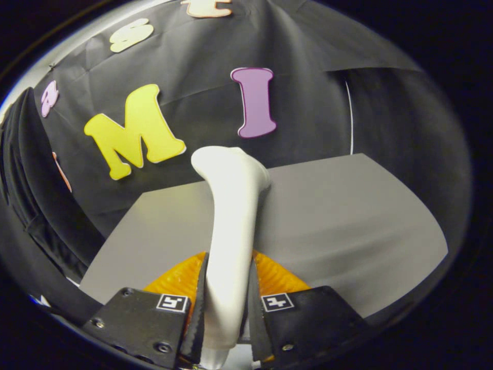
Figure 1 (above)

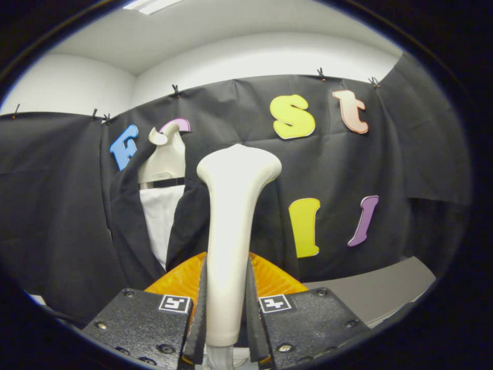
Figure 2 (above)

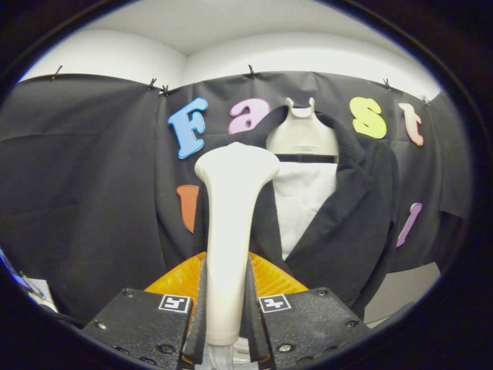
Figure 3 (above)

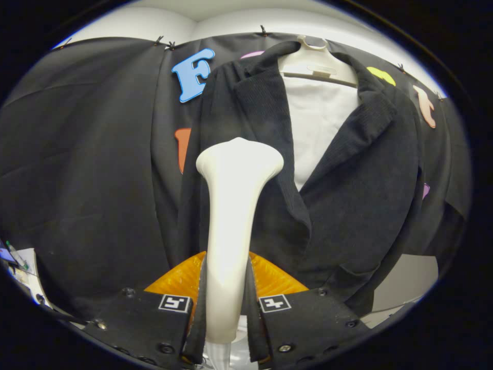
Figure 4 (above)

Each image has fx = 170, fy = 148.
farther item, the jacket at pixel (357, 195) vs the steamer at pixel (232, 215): The jacket
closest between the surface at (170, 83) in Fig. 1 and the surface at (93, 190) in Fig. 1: The surface at (170, 83) in Fig. 1
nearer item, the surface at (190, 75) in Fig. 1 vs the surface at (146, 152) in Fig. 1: The surface at (190, 75) in Fig. 1
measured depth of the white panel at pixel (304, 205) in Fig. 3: 26 cm
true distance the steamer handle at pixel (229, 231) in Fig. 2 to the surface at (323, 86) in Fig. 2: 90 cm
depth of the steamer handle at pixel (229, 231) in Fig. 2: 12 cm
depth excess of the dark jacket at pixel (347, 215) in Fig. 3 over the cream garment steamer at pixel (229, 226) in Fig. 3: 10 cm
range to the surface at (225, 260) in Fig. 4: 11 cm
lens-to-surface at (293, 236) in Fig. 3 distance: 26 cm
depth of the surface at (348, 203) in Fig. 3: 22 cm
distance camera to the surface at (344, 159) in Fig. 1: 23 cm
